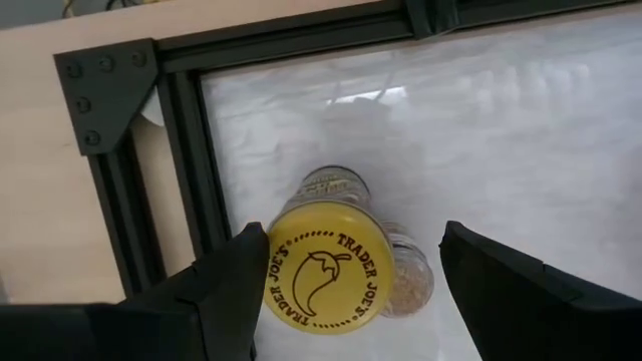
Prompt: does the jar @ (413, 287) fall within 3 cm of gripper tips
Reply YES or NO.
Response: NO

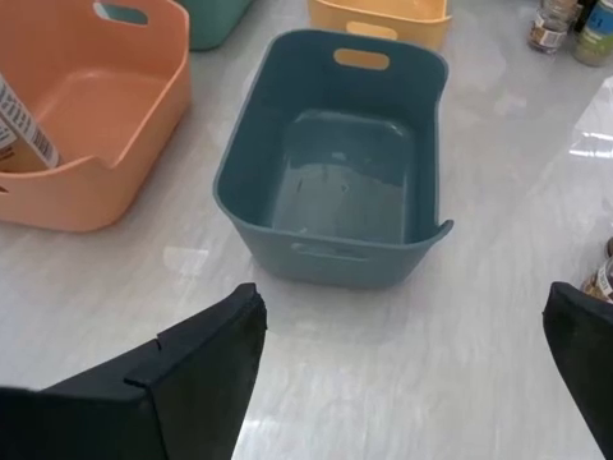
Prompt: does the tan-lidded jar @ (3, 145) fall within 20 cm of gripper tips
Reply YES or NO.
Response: NO

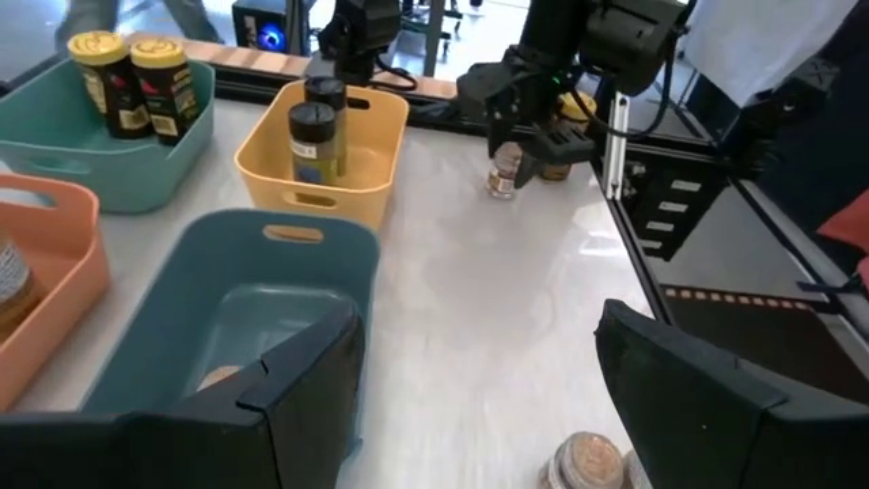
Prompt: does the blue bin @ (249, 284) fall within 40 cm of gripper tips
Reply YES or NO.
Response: YES

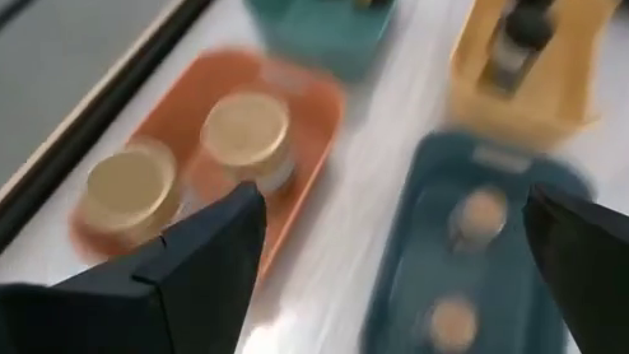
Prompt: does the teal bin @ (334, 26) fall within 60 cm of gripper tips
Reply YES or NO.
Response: YES

